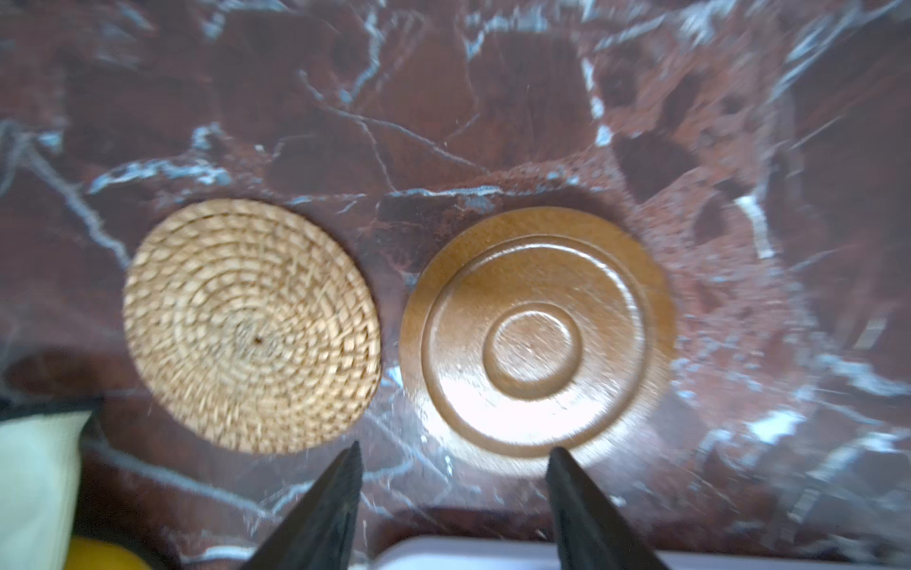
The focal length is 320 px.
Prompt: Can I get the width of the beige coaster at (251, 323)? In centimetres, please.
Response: 10.6 centimetres.

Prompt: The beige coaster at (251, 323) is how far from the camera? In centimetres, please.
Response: 13.2 centimetres.

